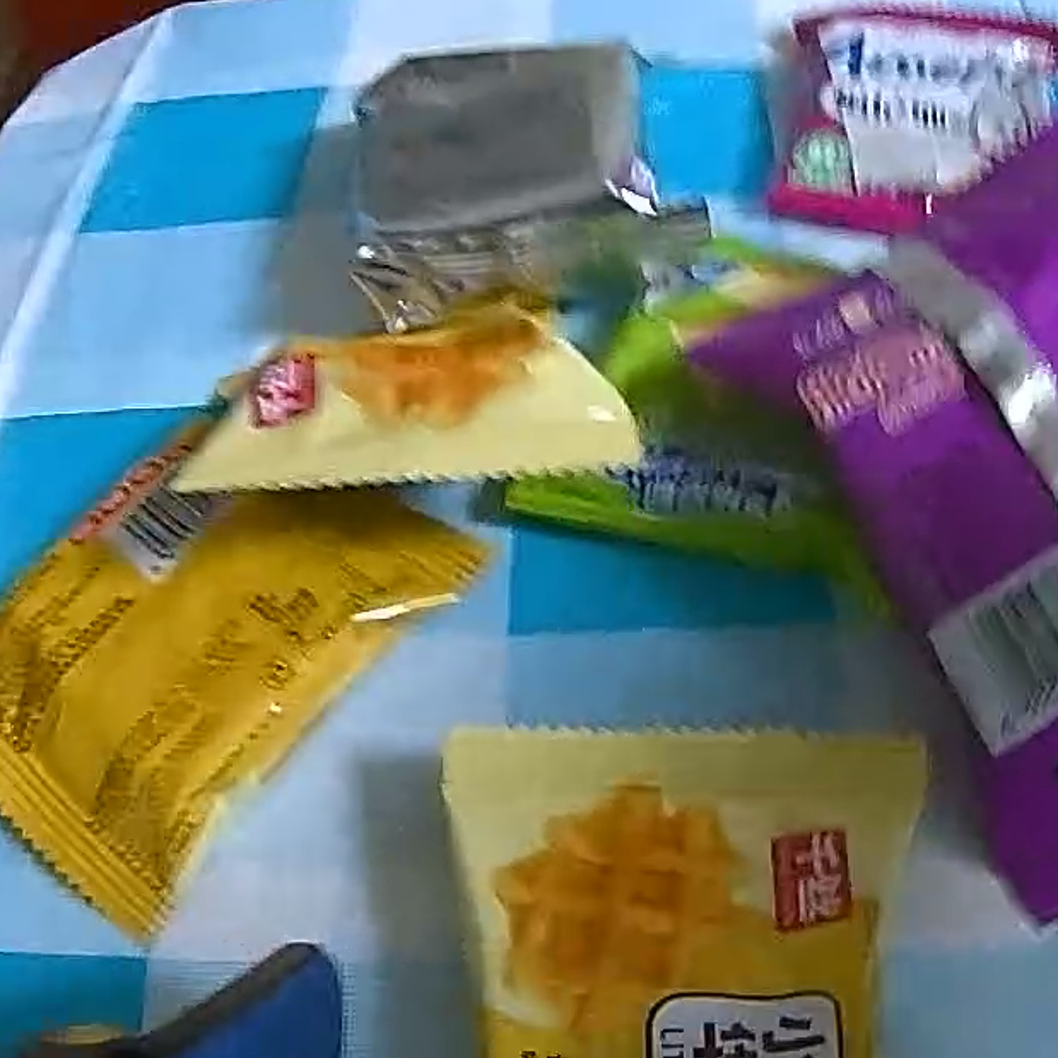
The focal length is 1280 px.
[request] How long is the yellow waffle packet at (491, 390) physically? Use a full sentence.
[reply] The true length of the yellow waffle packet at (491, 390), not its pixel size, is 5.9 centimetres.
[request] Estimate how far from the lens the yellow waffle packet at (491, 390) is. Use a full sentence.
[reply] The camera sees the yellow waffle packet at (491, 390) at a depth of 18.4 centimetres.
